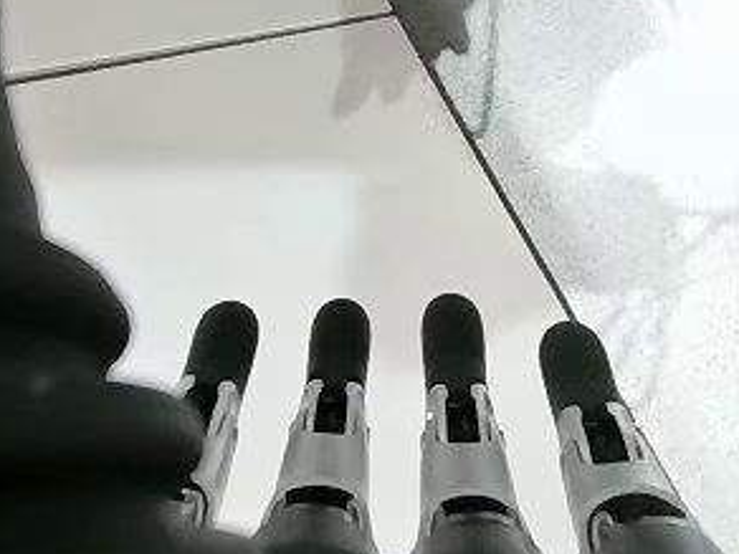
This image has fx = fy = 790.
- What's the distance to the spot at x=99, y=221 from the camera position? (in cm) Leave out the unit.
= 22
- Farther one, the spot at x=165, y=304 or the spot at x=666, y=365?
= spot at x=666, y=365
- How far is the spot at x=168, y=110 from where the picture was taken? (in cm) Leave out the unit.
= 27
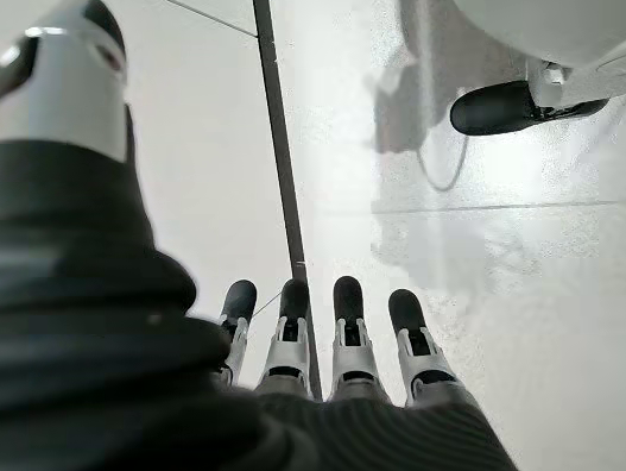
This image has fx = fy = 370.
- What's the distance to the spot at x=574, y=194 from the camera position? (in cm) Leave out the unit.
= 48
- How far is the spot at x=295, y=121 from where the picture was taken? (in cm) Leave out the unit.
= 55
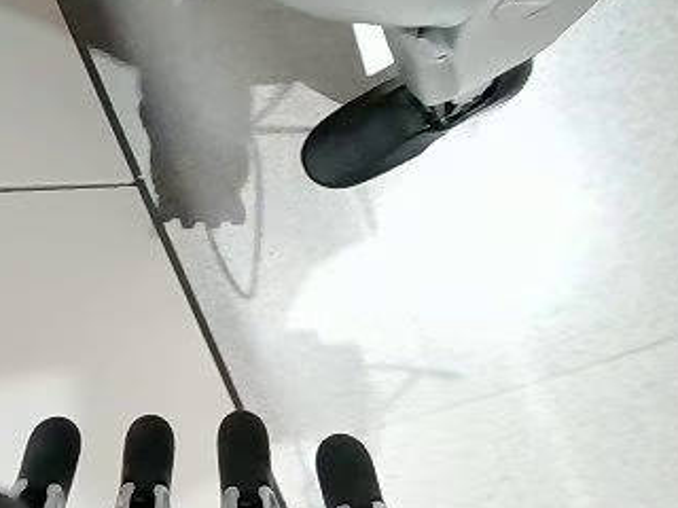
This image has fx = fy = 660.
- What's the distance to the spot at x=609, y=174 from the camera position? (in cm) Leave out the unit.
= 63
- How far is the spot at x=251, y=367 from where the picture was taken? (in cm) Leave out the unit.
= 65
